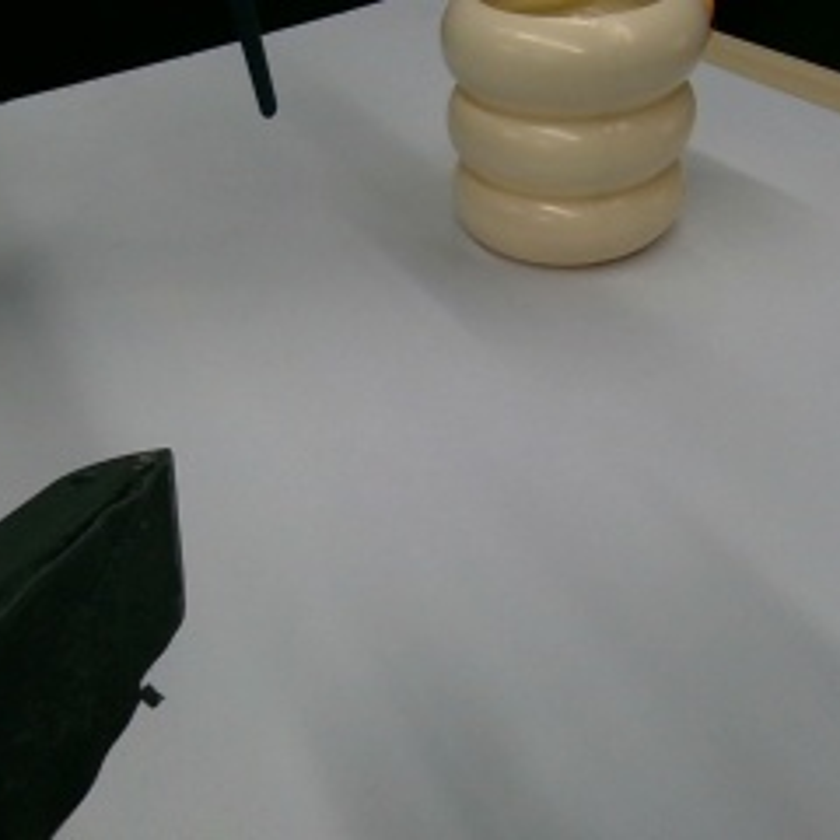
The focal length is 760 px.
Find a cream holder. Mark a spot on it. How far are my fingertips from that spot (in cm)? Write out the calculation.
Where the fingertips would meet: pixel (521, 464), depth ≈ 11.2 cm
Cream holder: pixel (572, 96), depth ≈ 27.3 cm
Forward = object depth - fingertip depth = 27.3 - 11.2 = 16.1 cm
Right of the fingertips ≈ 3.1 cm
Down from the fingertips ≈ -12.3 cm
Distance = √(forward² + right² + down²) = √(16.1² + 3.1² + (-12.3)²) = 20.5 cm
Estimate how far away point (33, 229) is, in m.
0.377
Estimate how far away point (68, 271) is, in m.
0.350
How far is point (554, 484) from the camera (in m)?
0.243
